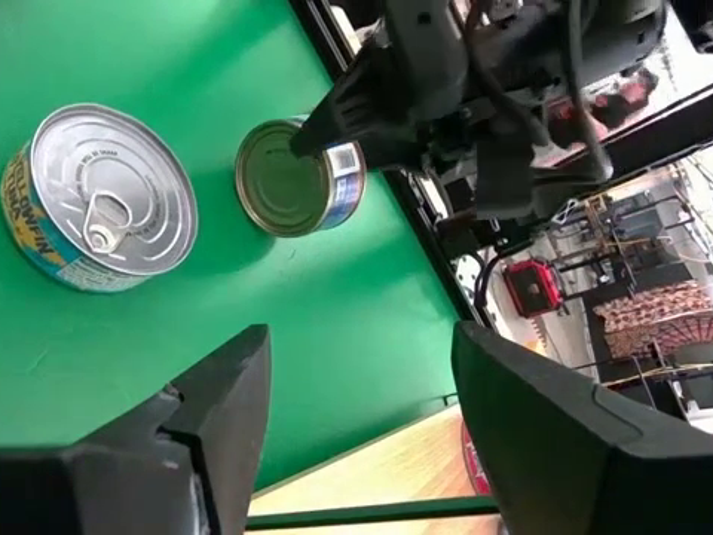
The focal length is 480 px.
What distance separates the spot at pixel (640,351) from the camera?
a. 3.83 metres
b. 2.23 metres
=> a
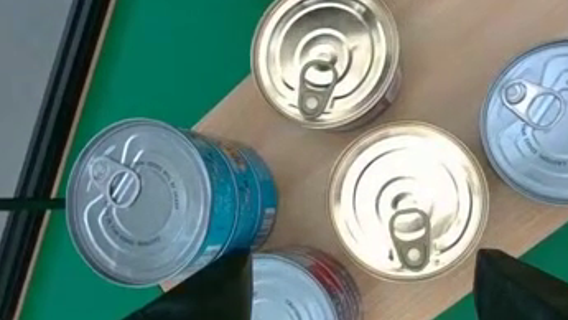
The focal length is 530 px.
What distance separates the spot at pixel (229,228) from the camera?
a. 0.39 metres
b. 0.14 metres
c. 0.20 metres
d. 0.28 metres
=> d
